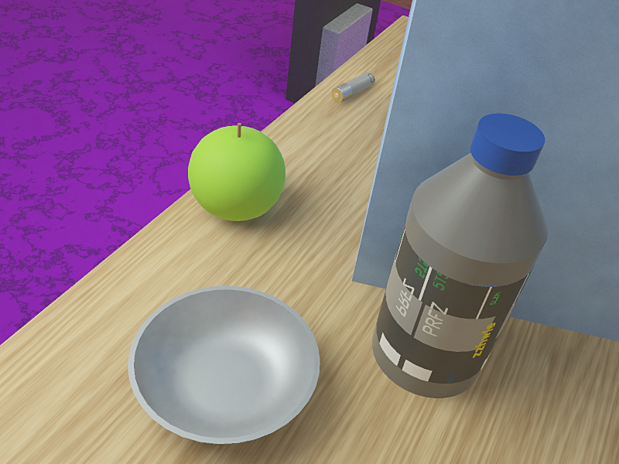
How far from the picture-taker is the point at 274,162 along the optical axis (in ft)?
1.416

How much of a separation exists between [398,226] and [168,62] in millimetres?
2116

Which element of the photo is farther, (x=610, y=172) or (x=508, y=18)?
(x=610, y=172)

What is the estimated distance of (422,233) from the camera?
0.307 m

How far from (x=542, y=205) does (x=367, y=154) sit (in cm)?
20.5

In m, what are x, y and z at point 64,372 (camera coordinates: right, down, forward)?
(-0.136, 0.078, 0.355)

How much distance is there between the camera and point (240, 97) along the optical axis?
7.249ft

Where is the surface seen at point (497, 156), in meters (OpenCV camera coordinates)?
(0.082, -0.033, 0.279)

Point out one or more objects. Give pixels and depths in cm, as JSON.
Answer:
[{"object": "bottle", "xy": [462, 261], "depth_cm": 29.7}]

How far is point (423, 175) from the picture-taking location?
363 millimetres

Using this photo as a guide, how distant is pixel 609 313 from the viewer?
15.87 inches

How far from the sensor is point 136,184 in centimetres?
181.2

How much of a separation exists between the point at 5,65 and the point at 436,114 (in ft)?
7.301

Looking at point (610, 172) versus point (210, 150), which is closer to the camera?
point (610, 172)

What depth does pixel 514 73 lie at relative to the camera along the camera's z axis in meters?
0.312

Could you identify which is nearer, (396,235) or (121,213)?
(396,235)

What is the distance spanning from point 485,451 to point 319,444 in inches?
3.59

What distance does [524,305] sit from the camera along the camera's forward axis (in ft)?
1.355
